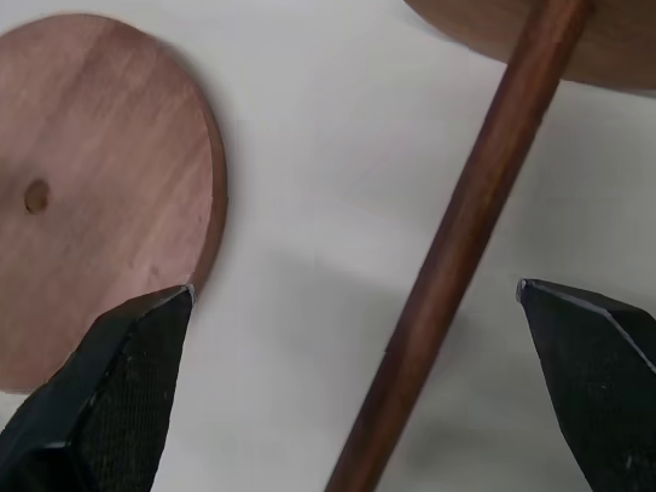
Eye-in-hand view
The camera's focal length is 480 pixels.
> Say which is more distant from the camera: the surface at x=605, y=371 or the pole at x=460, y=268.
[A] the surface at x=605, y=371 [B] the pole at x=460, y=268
B
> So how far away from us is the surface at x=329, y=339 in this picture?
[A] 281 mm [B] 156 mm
B
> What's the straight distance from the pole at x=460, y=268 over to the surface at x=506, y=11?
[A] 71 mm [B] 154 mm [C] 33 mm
A
